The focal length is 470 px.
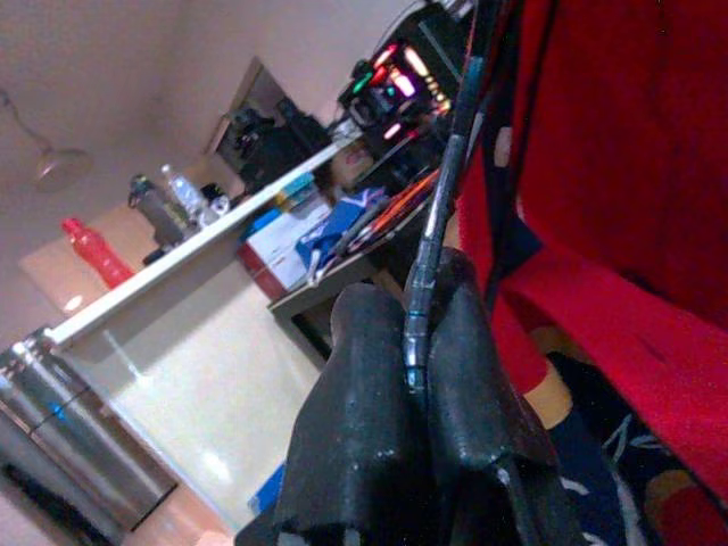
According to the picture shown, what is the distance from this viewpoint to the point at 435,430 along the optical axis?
6.2cm

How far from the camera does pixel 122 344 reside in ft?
4.014

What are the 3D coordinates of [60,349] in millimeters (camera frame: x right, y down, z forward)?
(-741, 188, 1115)

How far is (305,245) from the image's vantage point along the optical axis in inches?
50.49

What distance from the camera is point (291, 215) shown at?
1.513 metres

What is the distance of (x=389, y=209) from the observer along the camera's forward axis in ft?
3.747

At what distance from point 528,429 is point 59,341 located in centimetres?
123.4

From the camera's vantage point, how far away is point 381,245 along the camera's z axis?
3.330 feet

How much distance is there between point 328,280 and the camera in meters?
1.156

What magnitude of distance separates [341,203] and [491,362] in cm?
125.7

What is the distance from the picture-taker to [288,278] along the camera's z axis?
4.687 ft

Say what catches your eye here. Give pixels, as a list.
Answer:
- wire (438,228)

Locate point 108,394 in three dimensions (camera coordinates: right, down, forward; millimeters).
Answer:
(-658, 310, 1173)

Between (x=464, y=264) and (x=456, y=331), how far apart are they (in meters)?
0.022
